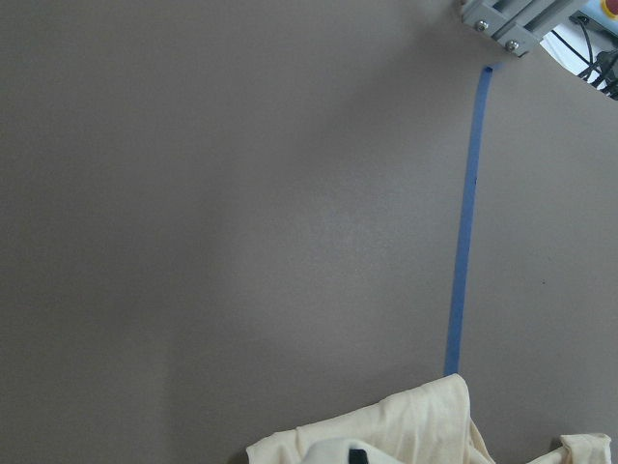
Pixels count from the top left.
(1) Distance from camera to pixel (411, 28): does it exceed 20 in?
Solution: no
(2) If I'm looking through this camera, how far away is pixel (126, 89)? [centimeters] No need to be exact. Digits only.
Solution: 24
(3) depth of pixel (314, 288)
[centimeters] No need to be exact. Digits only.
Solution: 25
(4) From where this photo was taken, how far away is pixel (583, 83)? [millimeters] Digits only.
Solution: 411
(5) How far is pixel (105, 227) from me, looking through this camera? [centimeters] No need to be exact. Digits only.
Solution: 21
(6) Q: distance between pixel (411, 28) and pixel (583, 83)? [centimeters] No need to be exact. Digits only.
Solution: 19
